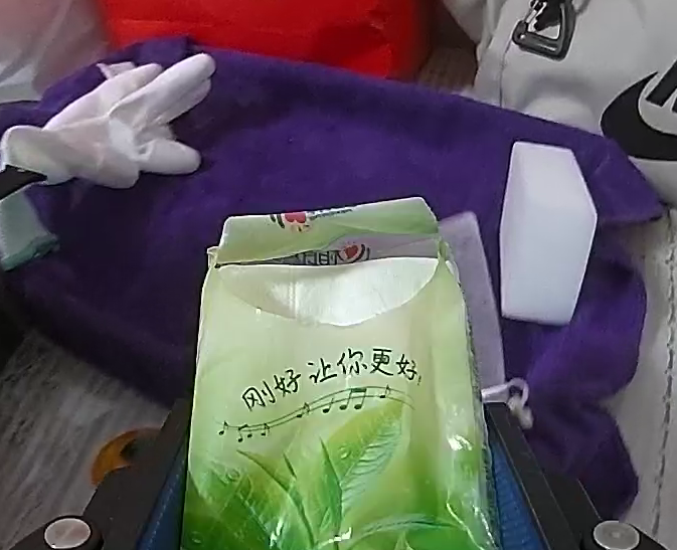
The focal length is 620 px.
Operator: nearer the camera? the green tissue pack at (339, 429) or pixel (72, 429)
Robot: The closer one is the green tissue pack at (339, 429).
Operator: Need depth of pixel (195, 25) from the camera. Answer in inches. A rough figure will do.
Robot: About 15 in.
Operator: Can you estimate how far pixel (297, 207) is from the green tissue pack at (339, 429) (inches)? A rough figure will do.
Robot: Looks like 10 in.
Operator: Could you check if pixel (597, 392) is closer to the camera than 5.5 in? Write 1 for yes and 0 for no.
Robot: 0
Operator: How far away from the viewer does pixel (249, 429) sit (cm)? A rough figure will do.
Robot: Estimated at 10 cm.
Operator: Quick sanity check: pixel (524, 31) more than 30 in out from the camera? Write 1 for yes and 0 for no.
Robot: 0
